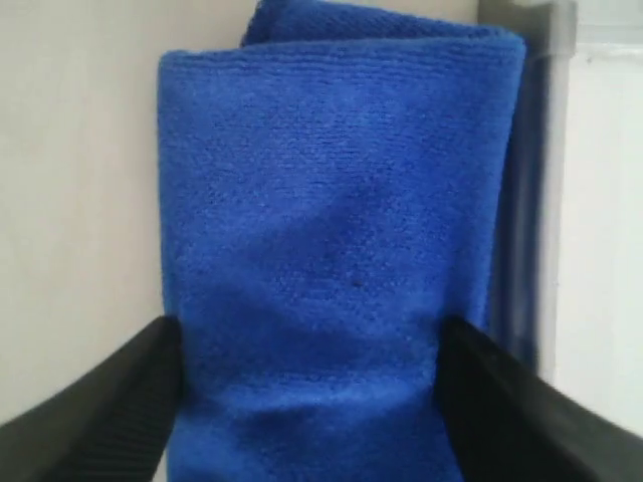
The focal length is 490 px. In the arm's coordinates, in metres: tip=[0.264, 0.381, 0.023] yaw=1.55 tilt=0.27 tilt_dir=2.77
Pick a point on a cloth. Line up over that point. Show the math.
Cloth: pixel (332, 232)
Spot straight below the gripper: (317, 352)
Offset right in the picture: about 0.000 m
Offset up in the picture: about 0.031 m
Picture right, in the arm's axes = (cos(yaw), sin(yaw)) = (cos(1.55), sin(1.55)) = (0.021, 1.000)
Picture up, in the arm's axes = (-sin(yaw), cos(yaw)) = (-1.000, 0.021)
Move = offset right * picture right + offset up * picture up = 0.000 * (0.021, 1.000) + 0.031 * (-1.000, 0.021) = (-0.031, 0.001) m
New position = tip + move = (0.264, 0.381) + (-0.031, 0.001) = (0.233, 0.382) m
Length of the move = sqrt((-0.031)^2 + 0.001^2) = 0.031 m
Lined up to begin with (within 0.02 m)? 0.031 >= 0.02, so no
